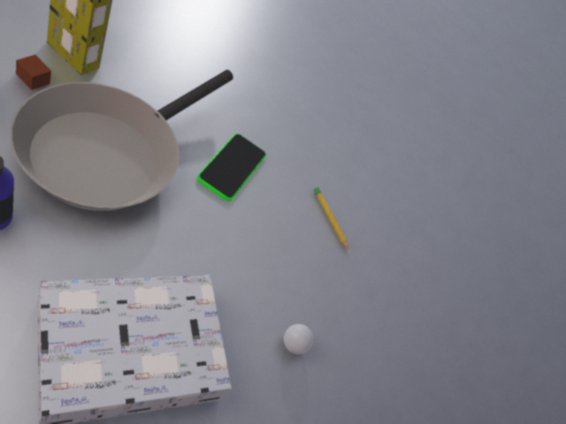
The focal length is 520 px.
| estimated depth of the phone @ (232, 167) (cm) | 91.2 |
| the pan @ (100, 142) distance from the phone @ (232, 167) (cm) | 21.9 |
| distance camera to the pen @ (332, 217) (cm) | 94.2 |
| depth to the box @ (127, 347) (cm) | 62.0 |
